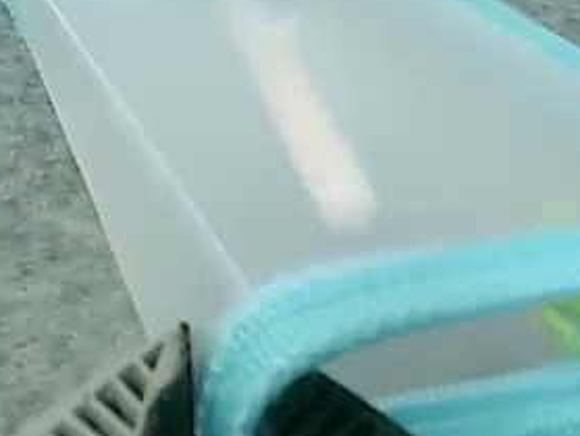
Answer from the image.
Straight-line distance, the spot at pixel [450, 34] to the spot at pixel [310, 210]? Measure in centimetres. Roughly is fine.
The distance is about 9 cm.
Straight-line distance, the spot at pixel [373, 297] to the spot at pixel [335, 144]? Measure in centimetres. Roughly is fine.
The distance is about 9 cm.
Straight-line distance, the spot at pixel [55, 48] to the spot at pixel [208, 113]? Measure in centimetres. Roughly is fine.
The distance is about 5 cm.
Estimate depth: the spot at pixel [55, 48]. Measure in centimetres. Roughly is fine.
Maybe 24 cm.
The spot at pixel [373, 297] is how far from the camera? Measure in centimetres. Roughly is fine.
I'd estimate 12 cm.
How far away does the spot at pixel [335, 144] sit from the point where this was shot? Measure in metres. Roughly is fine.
Estimated at 0.21 m.
